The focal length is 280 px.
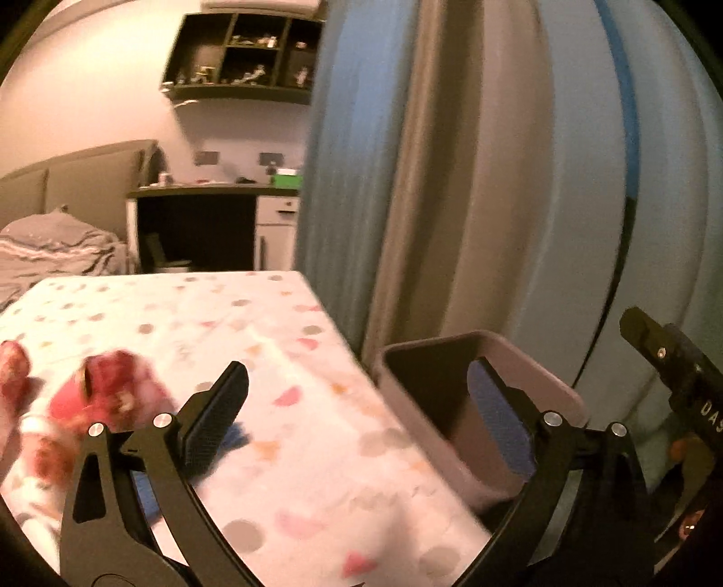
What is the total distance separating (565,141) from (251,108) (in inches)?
75.11

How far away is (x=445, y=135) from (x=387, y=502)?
1.681 ft

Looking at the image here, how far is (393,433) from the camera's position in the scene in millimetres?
254

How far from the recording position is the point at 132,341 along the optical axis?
0.978 ft

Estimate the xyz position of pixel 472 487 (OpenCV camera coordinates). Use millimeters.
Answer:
(91, 159, 162)

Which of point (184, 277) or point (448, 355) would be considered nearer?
point (448, 355)

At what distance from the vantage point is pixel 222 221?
4.443 feet

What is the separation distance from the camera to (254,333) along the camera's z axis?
39.1 cm

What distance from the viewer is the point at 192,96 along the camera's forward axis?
120.4 cm

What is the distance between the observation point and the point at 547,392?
0.993ft

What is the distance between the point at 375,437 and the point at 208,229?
1.509m

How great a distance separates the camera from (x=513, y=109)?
0.997 ft

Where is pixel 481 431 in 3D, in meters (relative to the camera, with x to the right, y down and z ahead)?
(0.217, 0.256, 0.406)

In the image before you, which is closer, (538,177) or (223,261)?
(538,177)

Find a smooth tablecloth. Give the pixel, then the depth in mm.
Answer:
(288, 343), 382 mm

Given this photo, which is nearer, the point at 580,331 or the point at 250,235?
the point at 580,331

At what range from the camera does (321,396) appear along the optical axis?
294 mm

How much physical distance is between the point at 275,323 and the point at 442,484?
0.333 metres
